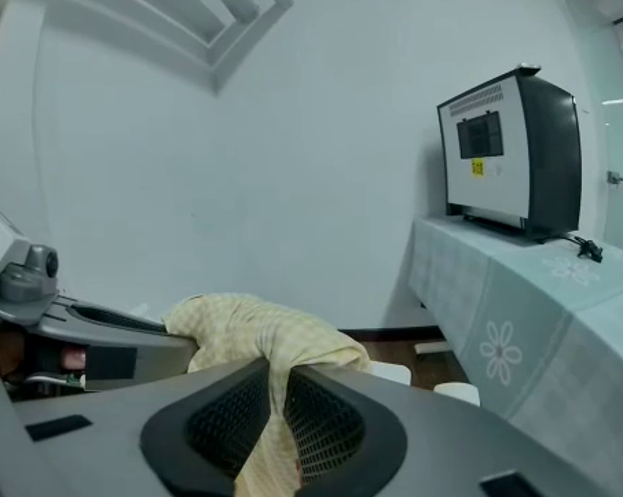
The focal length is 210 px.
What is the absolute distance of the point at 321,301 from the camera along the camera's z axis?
123.4 centimetres

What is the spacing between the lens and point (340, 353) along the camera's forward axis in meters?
0.10

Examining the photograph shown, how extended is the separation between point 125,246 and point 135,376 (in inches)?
22.42

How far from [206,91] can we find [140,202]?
784 millimetres

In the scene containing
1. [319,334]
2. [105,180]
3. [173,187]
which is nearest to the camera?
[319,334]

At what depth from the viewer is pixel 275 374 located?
0.09 metres

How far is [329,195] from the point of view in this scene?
1049mm

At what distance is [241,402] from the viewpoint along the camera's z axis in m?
0.07

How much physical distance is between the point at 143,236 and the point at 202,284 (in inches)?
13.01

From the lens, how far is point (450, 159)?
2.489 feet

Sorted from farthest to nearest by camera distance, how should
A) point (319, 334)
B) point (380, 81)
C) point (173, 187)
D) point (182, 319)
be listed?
point (380, 81)
point (173, 187)
point (182, 319)
point (319, 334)

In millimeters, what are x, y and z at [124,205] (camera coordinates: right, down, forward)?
(-532, -135, 449)

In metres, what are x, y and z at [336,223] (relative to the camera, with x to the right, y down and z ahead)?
(0.130, -0.132, 1.086)

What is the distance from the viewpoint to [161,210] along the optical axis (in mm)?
592

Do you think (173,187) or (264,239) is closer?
(173,187)

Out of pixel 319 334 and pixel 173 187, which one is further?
pixel 173 187

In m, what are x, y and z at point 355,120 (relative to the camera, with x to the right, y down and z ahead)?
(0.226, -0.616, 0.925)

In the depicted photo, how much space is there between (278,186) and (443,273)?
2.815 feet

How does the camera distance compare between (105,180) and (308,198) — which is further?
(308,198)

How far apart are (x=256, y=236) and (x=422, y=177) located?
931 mm

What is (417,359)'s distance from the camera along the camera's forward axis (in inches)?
45.30

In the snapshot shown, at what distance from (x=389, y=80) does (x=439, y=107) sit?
0.29 meters

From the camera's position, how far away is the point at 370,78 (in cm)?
85.2
